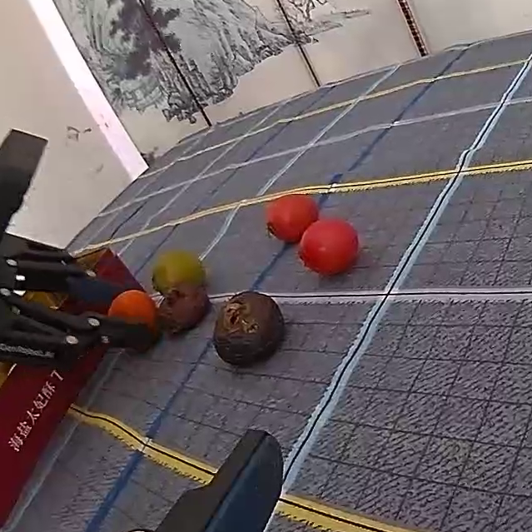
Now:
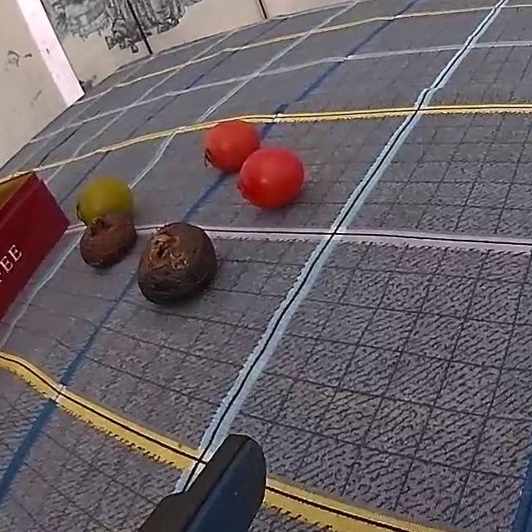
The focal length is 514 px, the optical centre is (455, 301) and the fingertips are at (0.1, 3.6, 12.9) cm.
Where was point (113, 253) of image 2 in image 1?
[189, 320]
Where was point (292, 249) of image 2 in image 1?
[351, 310]
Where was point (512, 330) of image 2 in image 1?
out of view
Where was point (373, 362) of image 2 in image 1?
[423, 406]
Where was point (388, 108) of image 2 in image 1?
[432, 172]
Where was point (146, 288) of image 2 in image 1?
[222, 351]
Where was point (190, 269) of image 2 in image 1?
[260, 333]
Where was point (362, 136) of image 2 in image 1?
[410, 202]
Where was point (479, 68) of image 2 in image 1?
[513, 125]
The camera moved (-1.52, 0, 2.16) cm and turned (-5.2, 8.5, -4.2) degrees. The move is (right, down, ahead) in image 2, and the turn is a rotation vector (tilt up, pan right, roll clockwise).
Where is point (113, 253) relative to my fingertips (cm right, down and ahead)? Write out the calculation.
In image 1: (189, 320)
Lens distortion: too large to triangulate
Depth: about 23.7 cm
Right of the camera: about -18.8 cm
Down from the camera: about -2.6 cm
From the fingertips = (right, down, depth) - fingertips = (-18.8, -2.6, 23.7) - (0.1, 3.6, 12.9) = (-18.9, -6.2, 10.8) cm
Is that point where the fingertips would close? no
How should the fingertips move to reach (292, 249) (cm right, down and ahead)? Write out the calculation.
In image 1: (351, 310)
Lens distortion: too large to triangulate
Depth: about 21.3 cm
Right of the camera: about -7.0 cm
Down from the camera: about -2.2 cm
From the fingertips = (right, down, depth) - fingertips = (-7.0, -2.2, 21.3) - (0.1, 3.6, 12.9) = (-7.1, -5.8, 8.4) cm
Is that point where the fingertips would close? no
